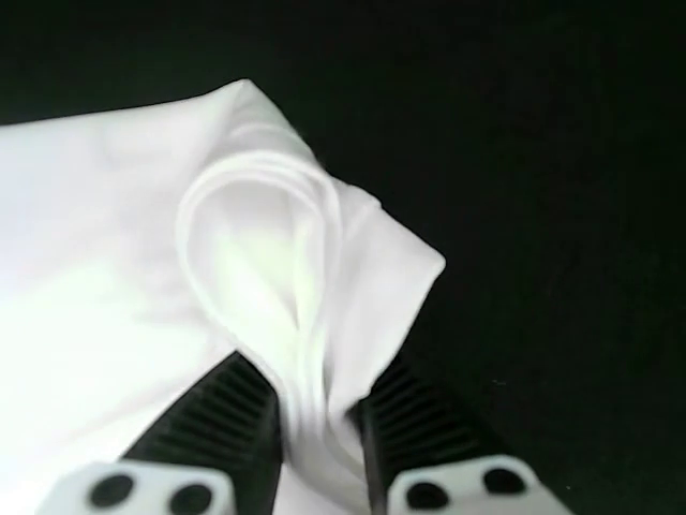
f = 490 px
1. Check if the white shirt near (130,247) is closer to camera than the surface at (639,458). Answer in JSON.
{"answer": true}
